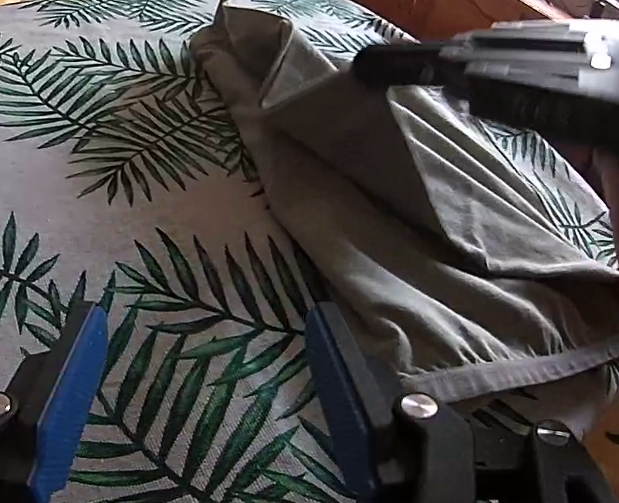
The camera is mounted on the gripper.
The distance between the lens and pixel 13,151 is 20.4 centimetres.
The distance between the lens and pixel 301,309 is 19.8 centimetres.
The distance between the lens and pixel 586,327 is 23.0 centimetres.
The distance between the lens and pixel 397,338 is 18.5 centimetres.
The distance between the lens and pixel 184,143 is 24.6 centimetres.
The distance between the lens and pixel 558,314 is 22.6 centimetres.
